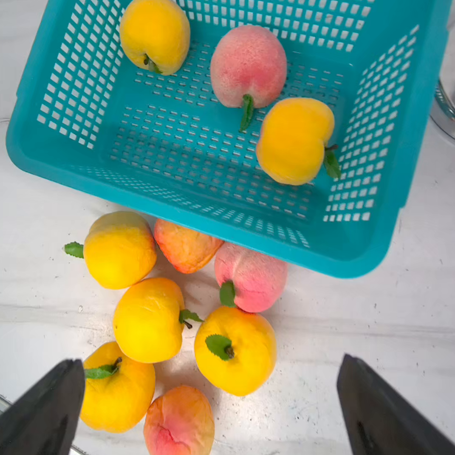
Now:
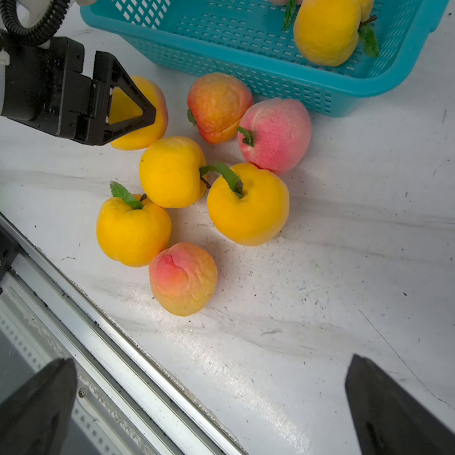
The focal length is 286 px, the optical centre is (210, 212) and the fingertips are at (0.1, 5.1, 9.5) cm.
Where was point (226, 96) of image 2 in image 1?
[198, 240]
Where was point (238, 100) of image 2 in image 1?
[210, 240]
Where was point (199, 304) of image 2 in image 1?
out of view
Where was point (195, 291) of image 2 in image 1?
out of view
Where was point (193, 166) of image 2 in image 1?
[174, 326]
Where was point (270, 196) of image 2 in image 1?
[262, 356]
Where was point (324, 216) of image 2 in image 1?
[305, 332]
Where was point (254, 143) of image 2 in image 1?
[238, 296]
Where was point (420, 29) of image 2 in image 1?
[392, 205]
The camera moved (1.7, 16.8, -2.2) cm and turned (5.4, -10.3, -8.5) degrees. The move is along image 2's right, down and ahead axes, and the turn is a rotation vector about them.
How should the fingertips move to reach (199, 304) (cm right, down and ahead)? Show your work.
In image 1: out of view, so can't triangulate
Estimated depth ≈ 27.6 cm
Right of the camera ≈ -1.1 cm
Down from the camera ≈ 8.3 cm
Offset = (right, down, depth) - fingertips = (-1.1, 8.3, 27.6) - (0.1, 5.1, 9.5) = (-1.2, 3.2, 18.1) cm
Between the fingers? no
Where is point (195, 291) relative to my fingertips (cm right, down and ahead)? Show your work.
In image 1: out of view, so can't triangulate
Estimated depth ≈ 26.8 cm
Right of the camera ≈ -1.4 cm
Down from the camera ≈ 6.9 cm
Offset = (right, down, depth) - fingertips = (-1.4, 6.9, 26.8) - (0.1, 5.1, 9.5) = (-1.5, 1.8, 17.3) cm
Between the fingers? no
